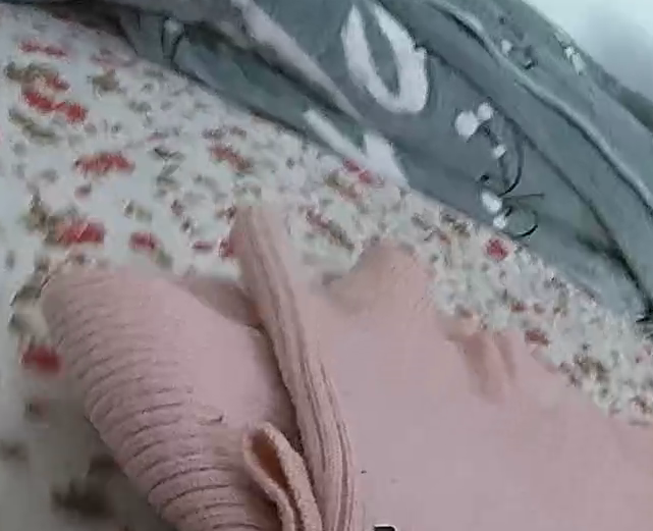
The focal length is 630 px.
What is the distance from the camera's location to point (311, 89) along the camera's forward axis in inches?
18.49

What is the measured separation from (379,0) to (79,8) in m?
0.241

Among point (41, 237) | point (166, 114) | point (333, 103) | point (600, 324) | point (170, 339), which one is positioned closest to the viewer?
point (170, 339)

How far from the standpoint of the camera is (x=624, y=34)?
0.864 m

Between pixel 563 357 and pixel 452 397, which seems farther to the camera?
pixel 563 357

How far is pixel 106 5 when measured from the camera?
0.486 metres

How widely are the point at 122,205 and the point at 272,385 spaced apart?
0.166 metres

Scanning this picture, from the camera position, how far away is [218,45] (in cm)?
44.7

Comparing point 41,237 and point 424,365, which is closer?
point 41,237

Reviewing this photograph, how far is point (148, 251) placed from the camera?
0.807ft

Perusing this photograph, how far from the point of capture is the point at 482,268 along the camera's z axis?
1.592 feet

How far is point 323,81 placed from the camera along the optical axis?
18.18 inches

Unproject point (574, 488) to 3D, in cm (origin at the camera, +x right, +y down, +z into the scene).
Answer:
(10.9, 9.3, 24.5)

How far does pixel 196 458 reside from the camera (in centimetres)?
10.1

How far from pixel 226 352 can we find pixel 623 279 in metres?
0.634

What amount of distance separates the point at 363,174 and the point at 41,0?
0.288m

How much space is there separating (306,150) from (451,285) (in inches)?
5.74

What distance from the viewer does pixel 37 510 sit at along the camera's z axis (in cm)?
12.6

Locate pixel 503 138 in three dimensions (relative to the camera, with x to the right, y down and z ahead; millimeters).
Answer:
(155, -116, 532)

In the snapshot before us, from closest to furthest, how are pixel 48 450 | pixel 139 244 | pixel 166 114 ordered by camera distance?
1. pixel 48 450
2. pixel 139 244
3. pixel 166 114

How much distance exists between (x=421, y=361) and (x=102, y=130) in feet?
0.678

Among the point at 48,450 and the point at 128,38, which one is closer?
the point at 48,450

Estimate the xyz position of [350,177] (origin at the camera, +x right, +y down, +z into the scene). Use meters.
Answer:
(0.018, -0.066, 0.471)
